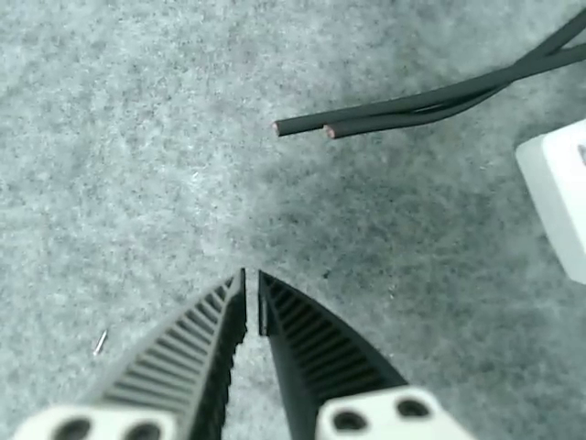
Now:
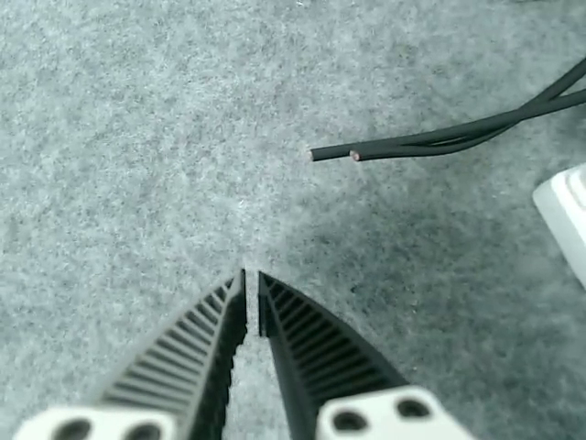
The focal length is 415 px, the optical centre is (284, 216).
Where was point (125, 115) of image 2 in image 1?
[43, 63]
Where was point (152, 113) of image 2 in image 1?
[77, 61]
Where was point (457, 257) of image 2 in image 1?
[439, 236]
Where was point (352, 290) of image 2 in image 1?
[324, 275]
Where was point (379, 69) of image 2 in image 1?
[355, 8]
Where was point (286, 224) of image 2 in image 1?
[248, 200]
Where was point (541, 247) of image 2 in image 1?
[528, 225]
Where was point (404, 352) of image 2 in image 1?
[380, 339]
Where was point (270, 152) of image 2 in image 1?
[226, 113]
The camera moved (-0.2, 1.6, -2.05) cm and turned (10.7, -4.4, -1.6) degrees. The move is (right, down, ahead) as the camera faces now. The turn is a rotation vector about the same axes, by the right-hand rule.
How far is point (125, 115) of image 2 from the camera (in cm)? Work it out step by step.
Same point in image 1: (43, 63)
Lens distortion: small
With the camera's turn undone = (43, 63) rotated by (-10.7, 4.4, 1.6) degrees = (97, 145)
Parallax in y = 145 - 115 = 30 px
Pixels from centre = 145 - 216 = -71 px
Depth = (focal length · move down - pixels from centre · move ahead) / parallax = (415 · 1.6 - (-71) · (-2.05)) / 30 = (664 - 145.55) / 30 = 518.45 / 30 = 17.3 cm
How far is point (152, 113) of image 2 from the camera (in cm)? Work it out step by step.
Same point in image 1: (77, 61)
Lens distortion: small
With the camera's turn undone = (77, 61) rotated by (-10.7, 4.4, 1.6) degrees = (127, 143)
Parallax in y = 143 - 113 = 30 px
Pixels from centre = 143 - 216 = -73 px
Depth = (focal length · move down - pixels from centre · move ahead) / parallax = (415 · 1.6 - (-73) · (-2.05)) / 30 = (664 - 149.65) / 30 = 514.35 / 30 = 17.1 cm
